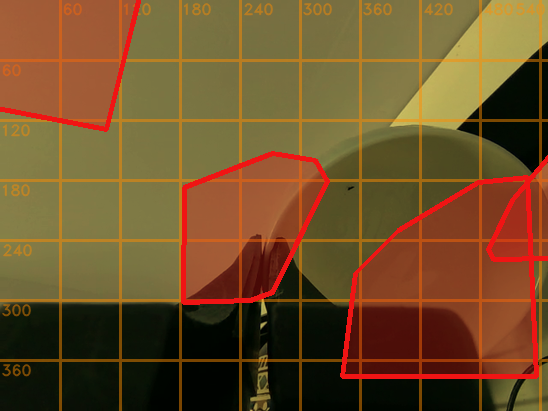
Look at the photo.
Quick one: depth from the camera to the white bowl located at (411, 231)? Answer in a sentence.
The range from the camera to the white bowl located at (411, 231) is 16.5 cm.

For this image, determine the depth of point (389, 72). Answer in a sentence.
The z-distance from the camera to point (389, 72) is 33.4 cm.

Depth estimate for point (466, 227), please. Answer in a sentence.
In camera coordinates, point (466, 227) has a depth of 15.6 cm.

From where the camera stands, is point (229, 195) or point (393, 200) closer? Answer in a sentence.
From the camera's viewpoint, the closer of point (229, 195) and point (393, 200) is point (393, 200).

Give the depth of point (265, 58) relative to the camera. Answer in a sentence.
Point (265, 58) lies at roughly 33.0 cm from the camera.

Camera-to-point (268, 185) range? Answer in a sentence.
Relative to the camera, point (268, 185) sits at a depth of 48.1 cm.

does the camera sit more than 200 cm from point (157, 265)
no

